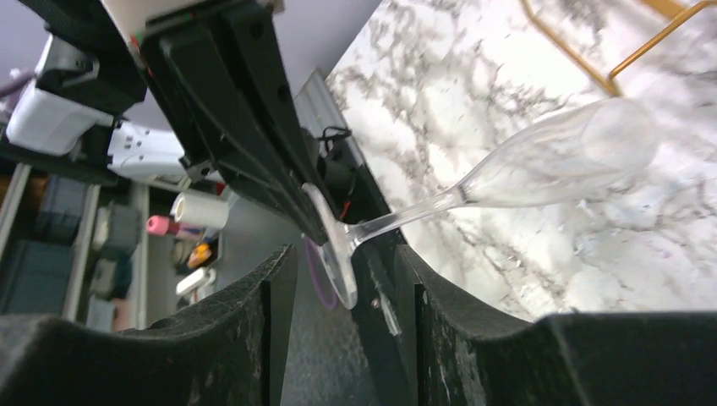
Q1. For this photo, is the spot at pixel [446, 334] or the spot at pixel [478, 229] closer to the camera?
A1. The spot at pixel [446, 334] is closer to the camera.

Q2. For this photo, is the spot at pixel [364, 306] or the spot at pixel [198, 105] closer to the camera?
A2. The spot at pixel [198, 105] is closer to the camera.

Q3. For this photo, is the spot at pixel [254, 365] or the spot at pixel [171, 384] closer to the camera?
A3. The spot at pixel [171, 384] is closer to the camera.

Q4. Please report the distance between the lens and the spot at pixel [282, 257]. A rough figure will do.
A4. Depth: 5 inches.

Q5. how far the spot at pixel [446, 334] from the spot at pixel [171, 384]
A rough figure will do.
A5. Looks like 2 inches.

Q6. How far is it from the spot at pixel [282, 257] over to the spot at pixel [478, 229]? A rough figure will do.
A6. Close to 12 inches.

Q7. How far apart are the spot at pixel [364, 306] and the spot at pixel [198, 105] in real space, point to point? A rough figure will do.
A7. I get 14 inches.

